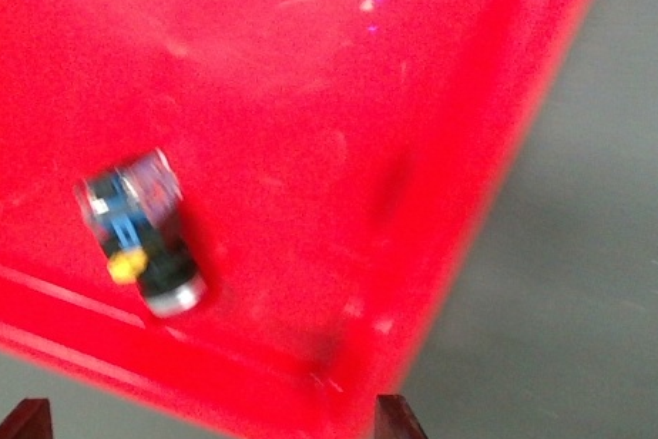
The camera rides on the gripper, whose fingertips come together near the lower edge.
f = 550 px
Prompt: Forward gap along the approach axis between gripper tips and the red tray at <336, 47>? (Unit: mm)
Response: about 61 millimetres

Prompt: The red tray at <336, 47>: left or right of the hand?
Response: right

